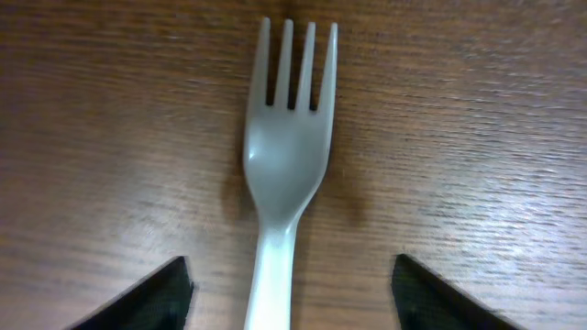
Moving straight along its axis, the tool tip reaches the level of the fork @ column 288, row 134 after 9 millimeters.
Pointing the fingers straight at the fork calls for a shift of 1 millimeter left and 43 millimeters up.
